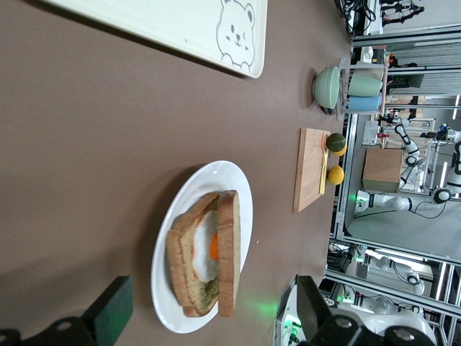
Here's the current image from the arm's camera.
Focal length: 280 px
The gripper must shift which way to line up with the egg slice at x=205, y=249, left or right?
left
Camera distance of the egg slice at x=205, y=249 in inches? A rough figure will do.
13
